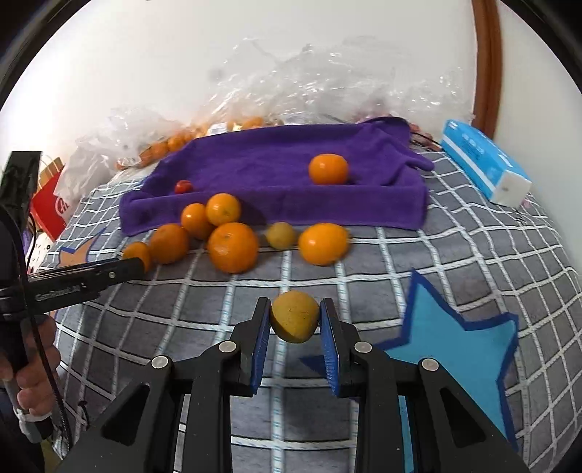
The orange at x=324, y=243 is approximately 1.5 inches in width.
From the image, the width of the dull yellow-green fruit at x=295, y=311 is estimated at 0.9 inches.
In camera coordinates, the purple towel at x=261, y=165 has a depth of 11.9 inches.
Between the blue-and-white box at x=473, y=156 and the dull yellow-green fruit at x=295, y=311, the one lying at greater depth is the blue-and-white box.
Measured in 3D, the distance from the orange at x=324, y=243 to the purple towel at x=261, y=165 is 7.6 inches.
